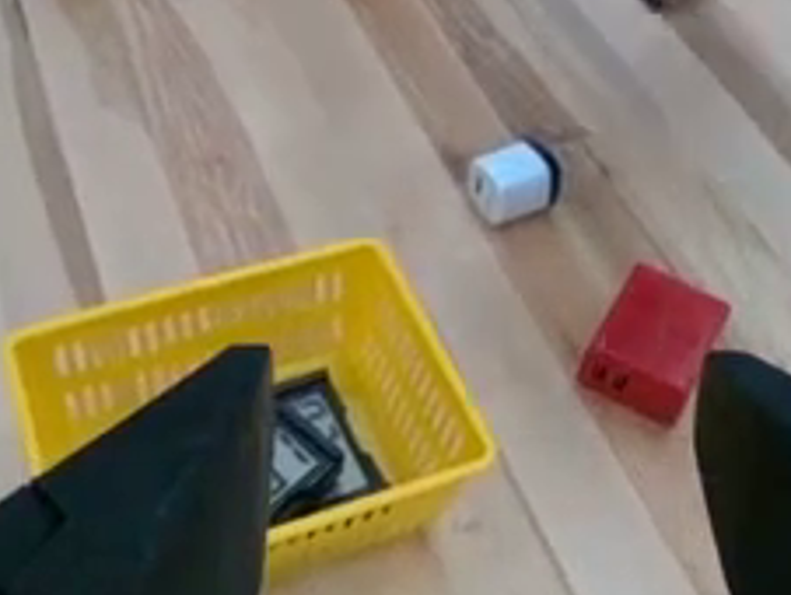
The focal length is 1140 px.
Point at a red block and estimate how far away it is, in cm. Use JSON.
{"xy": [656, 334], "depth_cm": 47.4}
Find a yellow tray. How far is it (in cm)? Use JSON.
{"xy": [323, 302], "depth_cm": 46.8}
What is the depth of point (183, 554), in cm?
7.5
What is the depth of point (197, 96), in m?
0.599
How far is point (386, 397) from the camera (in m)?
0.465
